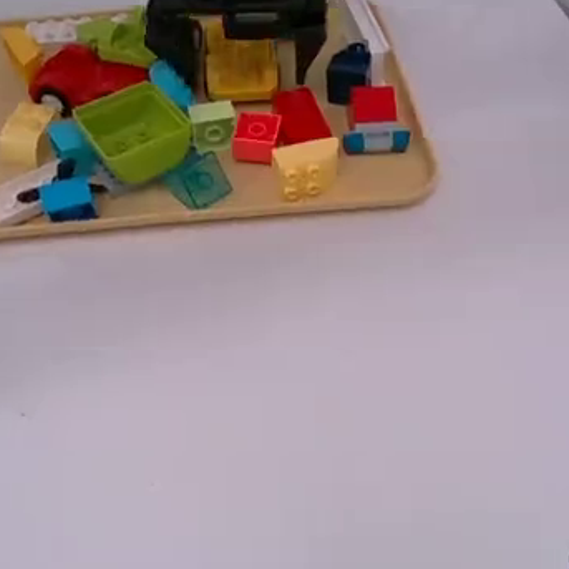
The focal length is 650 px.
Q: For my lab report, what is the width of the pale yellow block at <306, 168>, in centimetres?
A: 4.1 centimetres.
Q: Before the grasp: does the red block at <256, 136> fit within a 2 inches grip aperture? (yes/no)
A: Yes.
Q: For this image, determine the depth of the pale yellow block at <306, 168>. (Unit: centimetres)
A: 44.3 centimetres.
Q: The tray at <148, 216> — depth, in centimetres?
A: 44.2 centimetres.
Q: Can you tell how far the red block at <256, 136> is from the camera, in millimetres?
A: 469 millimetres.
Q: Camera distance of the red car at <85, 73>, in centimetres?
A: 51.0 centimetres.
